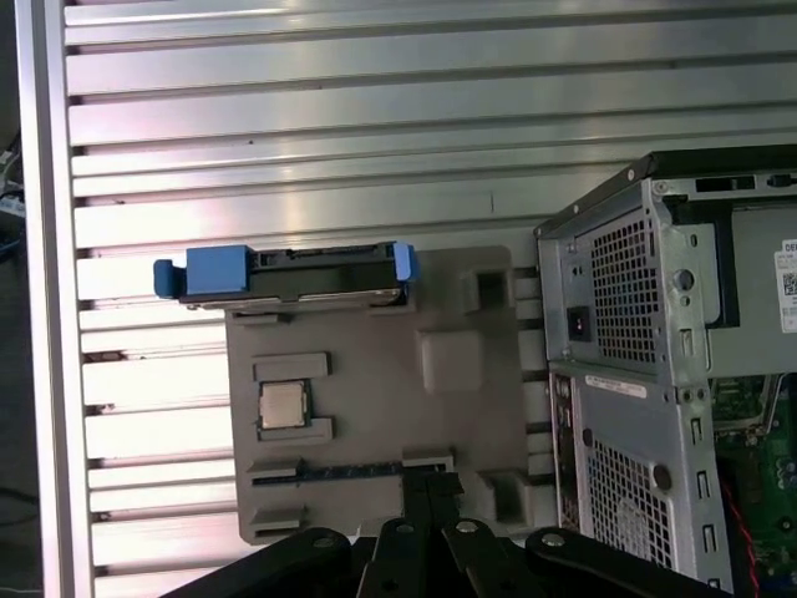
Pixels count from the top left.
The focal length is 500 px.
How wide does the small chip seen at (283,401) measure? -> About 0.033 meters
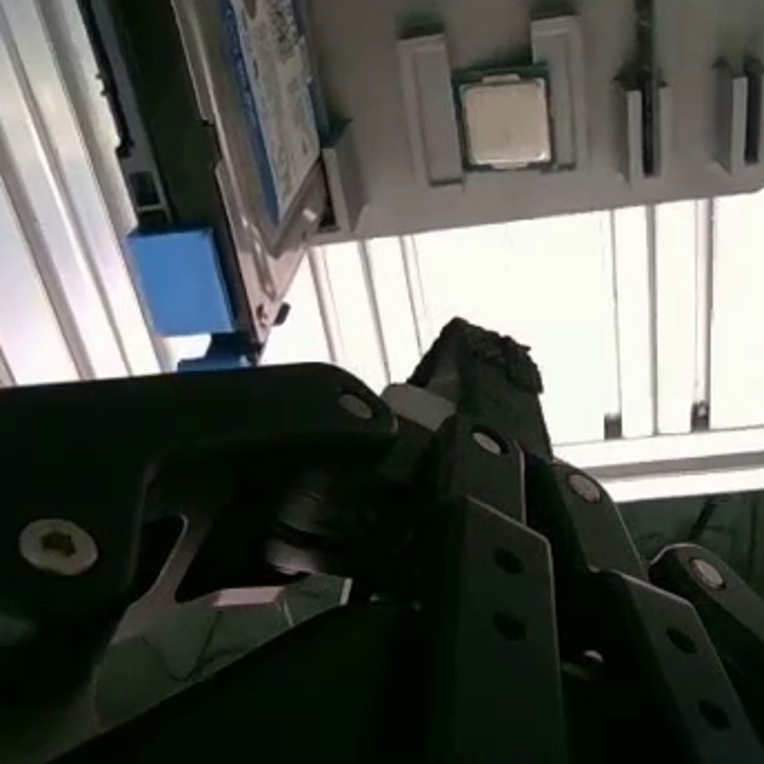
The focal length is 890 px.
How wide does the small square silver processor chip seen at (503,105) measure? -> About 0.030 meters
